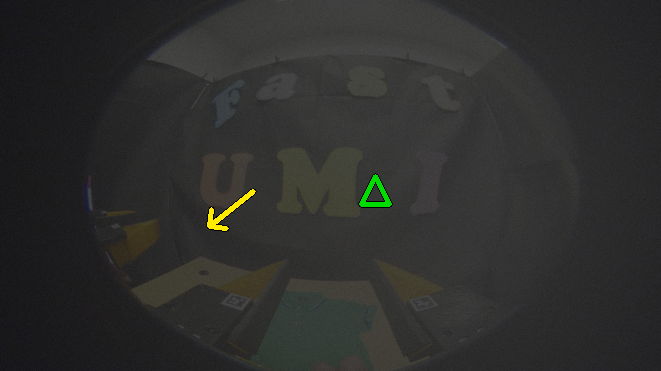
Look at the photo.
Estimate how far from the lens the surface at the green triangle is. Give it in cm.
62.8 cm
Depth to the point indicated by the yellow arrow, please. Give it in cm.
66.5 cm
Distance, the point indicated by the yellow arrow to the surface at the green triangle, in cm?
82.1 cm
